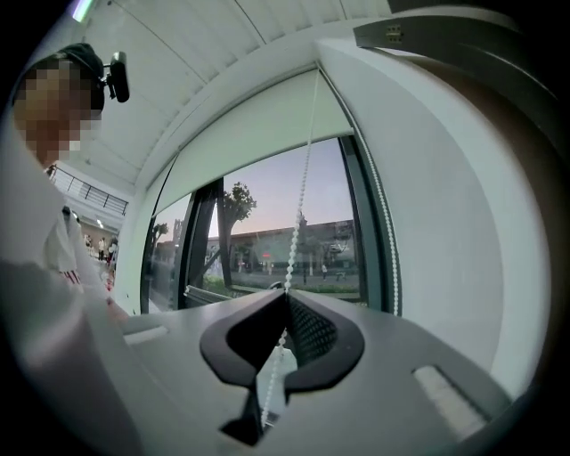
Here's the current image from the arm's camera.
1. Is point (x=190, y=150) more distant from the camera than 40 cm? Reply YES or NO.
YES.
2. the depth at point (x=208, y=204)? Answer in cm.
Roughly 72 cm.
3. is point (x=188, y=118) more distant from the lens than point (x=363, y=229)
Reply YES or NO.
YES.
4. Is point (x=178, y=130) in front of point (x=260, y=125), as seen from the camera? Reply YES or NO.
NO.
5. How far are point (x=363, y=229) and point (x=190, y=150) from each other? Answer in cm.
Roughly 153 cm.
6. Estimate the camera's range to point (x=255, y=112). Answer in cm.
Roughly 68 cm.
